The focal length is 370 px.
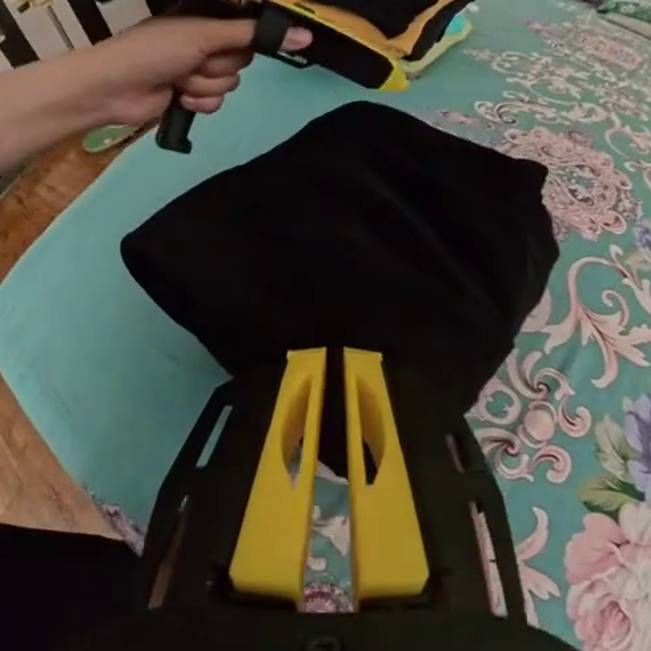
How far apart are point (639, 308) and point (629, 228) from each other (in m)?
0.133

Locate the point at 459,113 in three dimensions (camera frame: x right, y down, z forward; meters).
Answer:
(0.228, -0.364, 0.561)

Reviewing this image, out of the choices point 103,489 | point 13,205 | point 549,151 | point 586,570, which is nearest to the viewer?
point 586,570

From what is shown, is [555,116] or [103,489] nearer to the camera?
[103,489]

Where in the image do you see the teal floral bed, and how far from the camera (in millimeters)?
(61, 333), 443 millimeters

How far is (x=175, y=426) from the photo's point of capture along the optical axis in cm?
35.1

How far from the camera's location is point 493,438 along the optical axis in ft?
1.047

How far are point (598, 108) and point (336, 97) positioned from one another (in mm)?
514

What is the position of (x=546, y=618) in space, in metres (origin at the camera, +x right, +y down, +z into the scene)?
(0.197, 0.250, 0.226)

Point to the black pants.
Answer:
[356,238]

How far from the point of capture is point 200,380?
1.221 ft

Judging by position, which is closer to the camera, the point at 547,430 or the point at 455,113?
the point at 547,430

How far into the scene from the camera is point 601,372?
1.086 feet

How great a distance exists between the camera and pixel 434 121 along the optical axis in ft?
1.815

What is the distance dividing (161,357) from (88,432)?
12.6cm

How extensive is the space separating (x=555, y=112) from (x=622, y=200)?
23.1cm

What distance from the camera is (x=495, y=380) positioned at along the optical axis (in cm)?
34.4

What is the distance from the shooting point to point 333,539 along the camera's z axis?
0.936 ft

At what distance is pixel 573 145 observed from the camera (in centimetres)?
49.7
